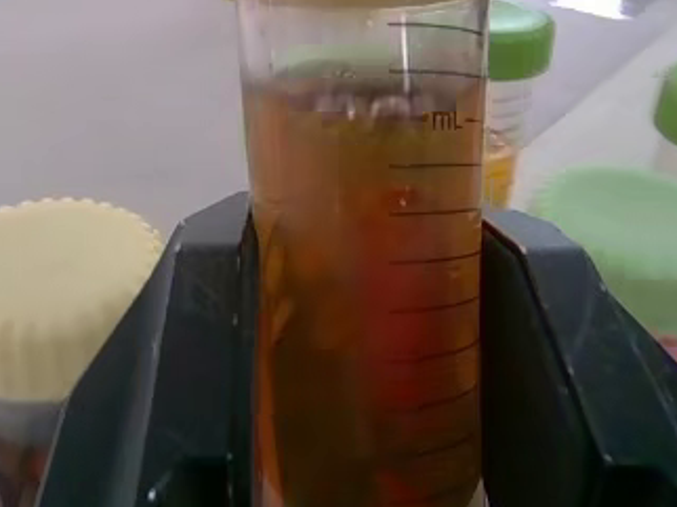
camera to the spot at pixel (26, 390) distance pls
(in cm) Tell me briefly.
=> 11.4 centimeters from the camera.
Distance of the spot at pixel (26, 390) relative to the spot at pixel (371, 255)? (in cm) Tell me briefly.
=> It's about 5.9 centimeters.
Depth to the spot at pixel (280, 192), please. (in cm) Tell me briefly.
=> 8.6 centimeters or so.
What distance is the spot at pixel (371, 255) from the camera at? (in cm) Tell me briefly.
=> It's about 8.2 centimeters away.
Where along the depth axis is the spot at pixel (371, 89), counting from the camera? (in cm) Tell me briefly.
=> 8.0 centimeters or so.
